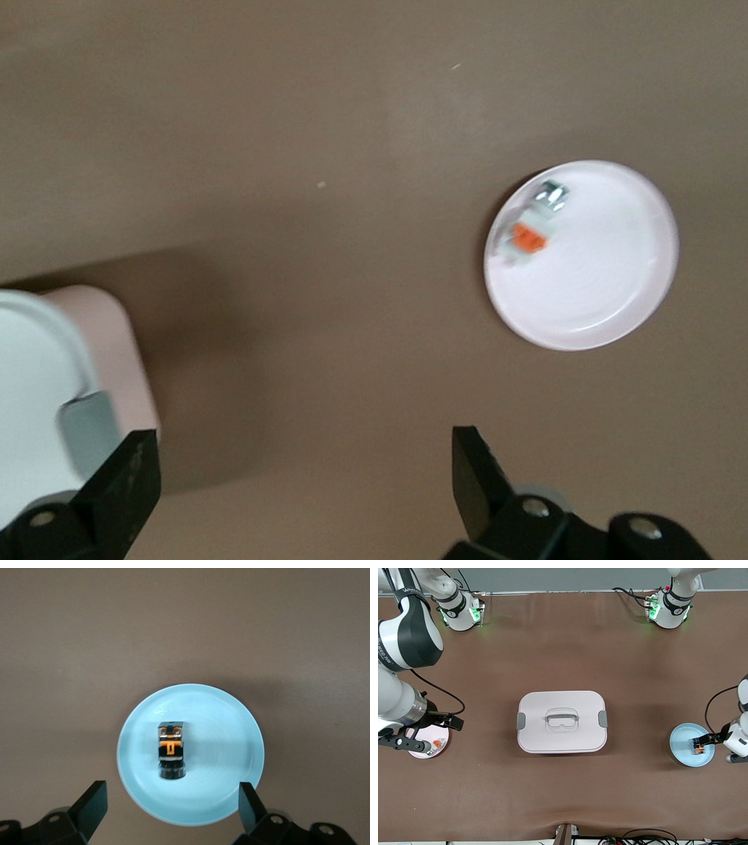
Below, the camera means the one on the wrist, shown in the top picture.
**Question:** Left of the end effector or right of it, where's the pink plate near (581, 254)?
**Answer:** right

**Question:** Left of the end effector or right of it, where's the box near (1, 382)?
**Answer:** left

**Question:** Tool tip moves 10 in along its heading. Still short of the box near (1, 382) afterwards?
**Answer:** no

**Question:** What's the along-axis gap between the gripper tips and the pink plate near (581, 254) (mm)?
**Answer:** 334 mm

